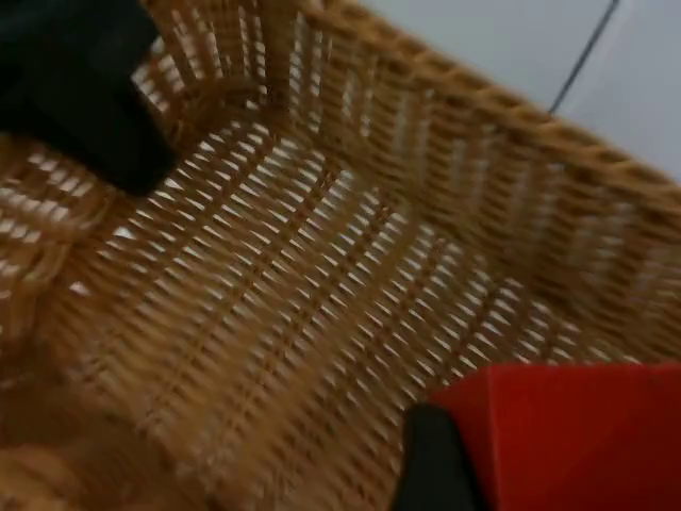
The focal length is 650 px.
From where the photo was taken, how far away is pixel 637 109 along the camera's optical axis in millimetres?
379

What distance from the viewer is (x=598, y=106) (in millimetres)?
397

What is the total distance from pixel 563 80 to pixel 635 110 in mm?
47

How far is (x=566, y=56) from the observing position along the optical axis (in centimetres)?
38.8

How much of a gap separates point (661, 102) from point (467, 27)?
12.9 cm

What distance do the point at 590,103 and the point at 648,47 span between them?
0.054 m

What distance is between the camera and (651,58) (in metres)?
0.352

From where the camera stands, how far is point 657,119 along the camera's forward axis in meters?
0.376

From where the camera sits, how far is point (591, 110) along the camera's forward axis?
0.402m

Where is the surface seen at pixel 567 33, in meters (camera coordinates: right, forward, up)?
(0.131, 0.376, 0.138)

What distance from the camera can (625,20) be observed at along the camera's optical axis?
0.348 m

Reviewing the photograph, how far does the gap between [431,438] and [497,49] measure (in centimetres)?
37.2

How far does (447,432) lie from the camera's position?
100 mm

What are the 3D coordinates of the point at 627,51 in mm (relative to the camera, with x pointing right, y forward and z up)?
(158, 359, 122)

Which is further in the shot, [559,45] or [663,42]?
[559,45]
